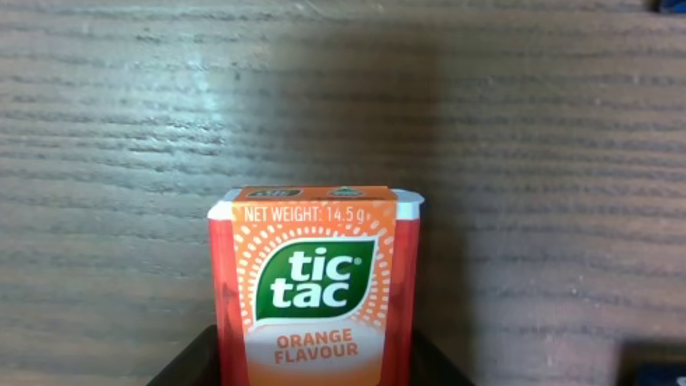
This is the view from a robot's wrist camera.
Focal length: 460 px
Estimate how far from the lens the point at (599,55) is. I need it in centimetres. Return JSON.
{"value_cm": 9.7}
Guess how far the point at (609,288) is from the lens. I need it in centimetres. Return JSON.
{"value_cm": 10.5}
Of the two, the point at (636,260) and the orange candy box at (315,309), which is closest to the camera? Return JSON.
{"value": "orange candy box at (315,309)"}
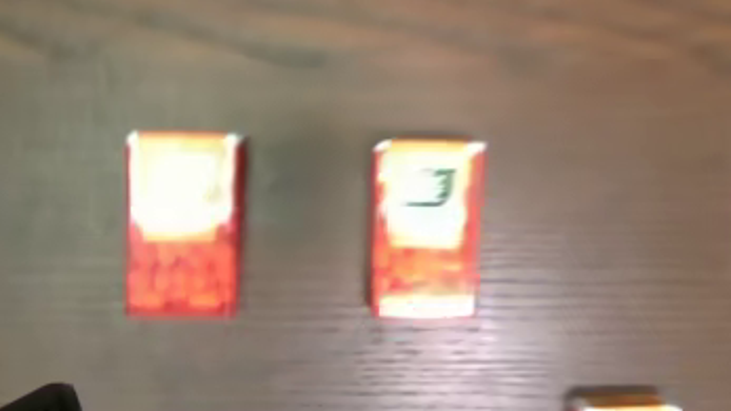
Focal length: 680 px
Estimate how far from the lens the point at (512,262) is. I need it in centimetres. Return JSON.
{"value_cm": 26.2}
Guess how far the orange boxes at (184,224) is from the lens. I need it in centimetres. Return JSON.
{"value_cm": 23.4}
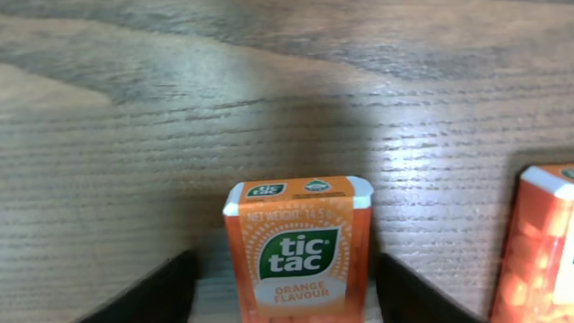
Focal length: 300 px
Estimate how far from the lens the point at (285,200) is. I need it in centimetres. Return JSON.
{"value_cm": 7.6}
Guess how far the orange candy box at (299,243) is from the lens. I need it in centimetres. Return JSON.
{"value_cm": 7.9}
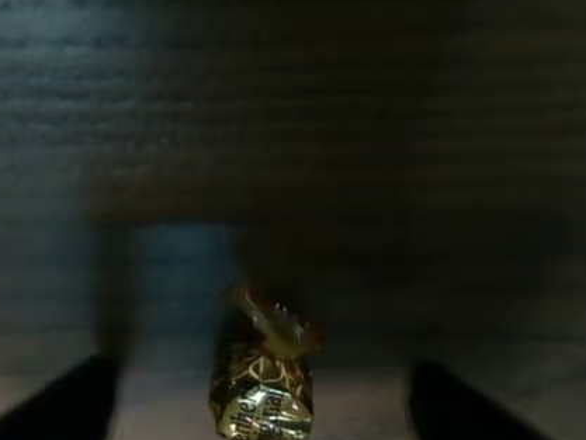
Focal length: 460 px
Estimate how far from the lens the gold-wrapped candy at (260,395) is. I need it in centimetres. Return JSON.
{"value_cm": 8.7}
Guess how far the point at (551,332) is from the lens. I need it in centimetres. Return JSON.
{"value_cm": 10.4}
